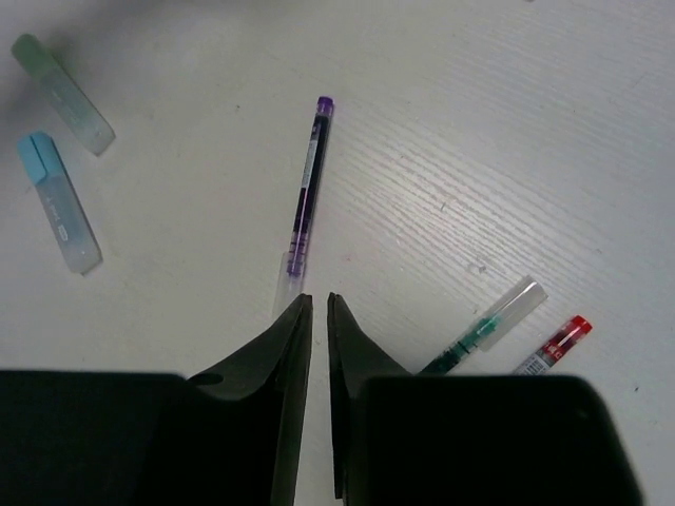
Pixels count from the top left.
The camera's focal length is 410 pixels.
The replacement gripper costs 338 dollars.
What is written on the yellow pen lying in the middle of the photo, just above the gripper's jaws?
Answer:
That pen is purple, not yellow.
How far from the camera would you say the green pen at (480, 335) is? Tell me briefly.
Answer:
Roughly 217 mm.
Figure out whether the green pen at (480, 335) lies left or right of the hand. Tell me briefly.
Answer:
Confirmed: right.
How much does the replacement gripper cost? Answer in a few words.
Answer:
338 dollars
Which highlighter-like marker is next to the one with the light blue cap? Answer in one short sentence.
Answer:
The marker with the pale green cap is next to it.
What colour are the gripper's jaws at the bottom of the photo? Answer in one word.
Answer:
Black
